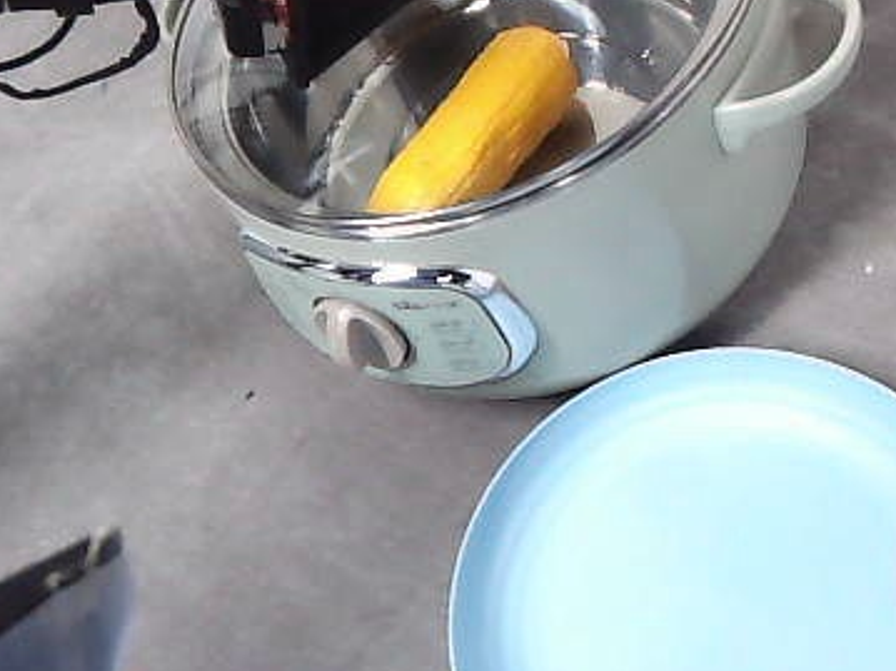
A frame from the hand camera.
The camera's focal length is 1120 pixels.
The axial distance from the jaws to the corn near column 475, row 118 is 0.35 metres.
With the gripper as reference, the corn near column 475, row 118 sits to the left.
